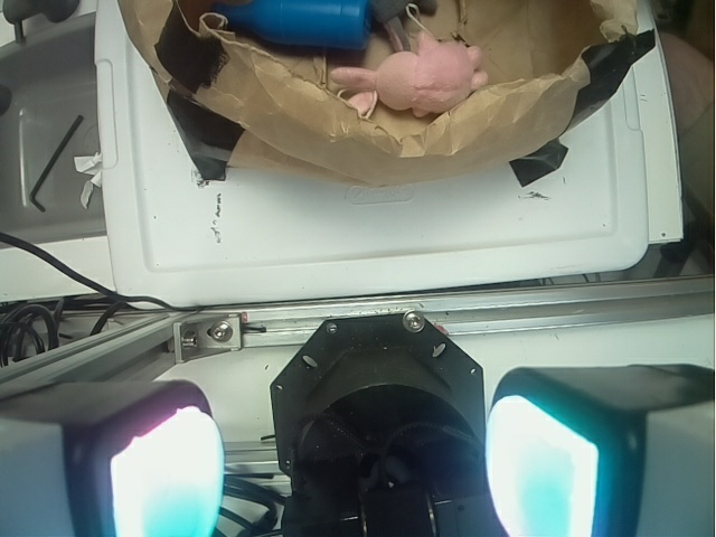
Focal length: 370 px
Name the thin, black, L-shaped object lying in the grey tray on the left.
A hex key
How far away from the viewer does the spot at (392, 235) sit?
roughly 279 millimetres
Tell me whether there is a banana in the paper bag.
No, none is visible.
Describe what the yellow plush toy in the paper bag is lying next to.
The plush toy in the bag is pink, not yellow, and it lies near a blue object.
